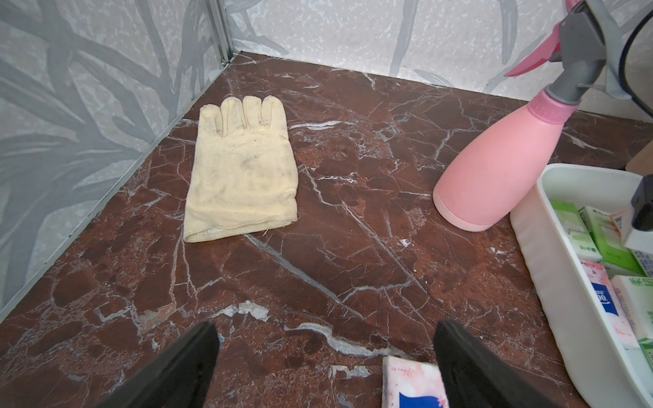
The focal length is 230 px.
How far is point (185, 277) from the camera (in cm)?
24.2
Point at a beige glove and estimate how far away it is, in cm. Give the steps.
Pixel: (243, 179)
Edges: (193, 168), (296, 168)
Span in the image = 296 - 193 = 103 px
Actual span: about 14.1 cm
Distance = focal length * actual span / span in the image = 230 * 14.1 / 103 = 31.5 cm
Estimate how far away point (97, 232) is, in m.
0.263
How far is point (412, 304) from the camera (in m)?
0.240
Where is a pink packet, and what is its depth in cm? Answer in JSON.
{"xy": [595, 269], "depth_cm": 23.6}
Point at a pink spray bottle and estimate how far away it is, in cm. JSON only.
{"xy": [493, 173], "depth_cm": 23.0}
